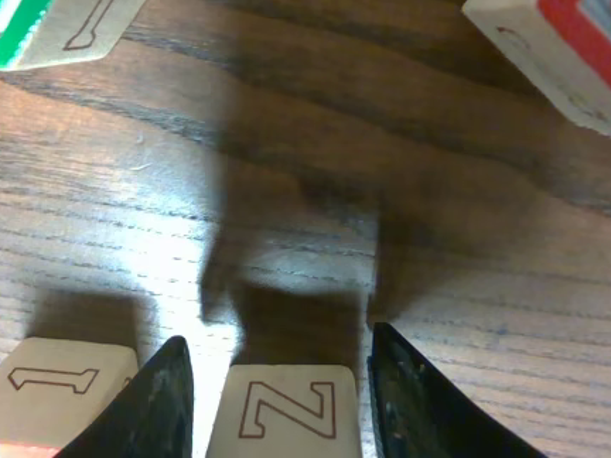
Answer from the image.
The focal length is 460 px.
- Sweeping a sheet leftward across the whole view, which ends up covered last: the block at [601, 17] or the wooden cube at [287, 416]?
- The wooden cube.
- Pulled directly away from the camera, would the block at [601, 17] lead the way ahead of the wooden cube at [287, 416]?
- No.
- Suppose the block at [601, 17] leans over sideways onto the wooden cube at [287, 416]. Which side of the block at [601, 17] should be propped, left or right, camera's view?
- Left.
